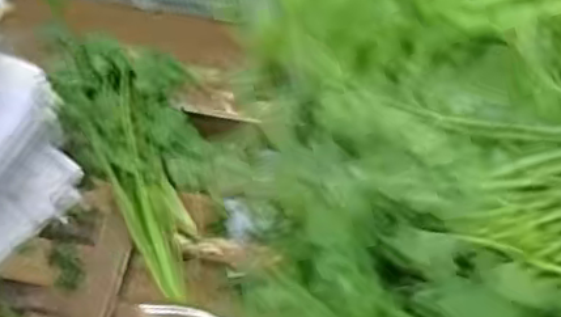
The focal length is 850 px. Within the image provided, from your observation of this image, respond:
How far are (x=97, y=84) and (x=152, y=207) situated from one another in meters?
0.108

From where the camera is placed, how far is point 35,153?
22.42 inches

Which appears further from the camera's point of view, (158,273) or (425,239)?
(158,273)

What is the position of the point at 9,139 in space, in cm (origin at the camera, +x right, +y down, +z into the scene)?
(-16.5, -1.2, 51.3)

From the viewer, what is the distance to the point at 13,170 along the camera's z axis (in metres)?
0.556

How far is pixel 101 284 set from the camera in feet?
1.911

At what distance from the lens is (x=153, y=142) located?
0.620 metres

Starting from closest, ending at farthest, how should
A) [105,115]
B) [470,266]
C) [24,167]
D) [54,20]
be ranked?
[470,266] < [24,167] < [105,115] < [54,20]

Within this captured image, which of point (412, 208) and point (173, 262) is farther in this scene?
point (173, 262)

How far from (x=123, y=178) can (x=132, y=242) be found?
0.047 m

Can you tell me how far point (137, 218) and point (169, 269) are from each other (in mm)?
43

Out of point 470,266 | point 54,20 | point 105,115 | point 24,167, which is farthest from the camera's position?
point 54,20

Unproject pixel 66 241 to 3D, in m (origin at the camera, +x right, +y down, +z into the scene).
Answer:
(-0.159, 0.061, 0.625)

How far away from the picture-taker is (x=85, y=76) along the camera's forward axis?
0.648 meters

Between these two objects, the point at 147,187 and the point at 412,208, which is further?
the point at 147,187

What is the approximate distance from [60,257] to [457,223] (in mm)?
449

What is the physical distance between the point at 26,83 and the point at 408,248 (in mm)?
343

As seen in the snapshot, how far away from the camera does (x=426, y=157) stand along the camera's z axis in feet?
0.873

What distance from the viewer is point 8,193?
545mm

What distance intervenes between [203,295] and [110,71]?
193 millimetres

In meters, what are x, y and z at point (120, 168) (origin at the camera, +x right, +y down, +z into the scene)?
(-0.115, 0.007, 0.607)

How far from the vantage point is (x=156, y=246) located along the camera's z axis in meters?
0.607

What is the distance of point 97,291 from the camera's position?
58.0 centimetres
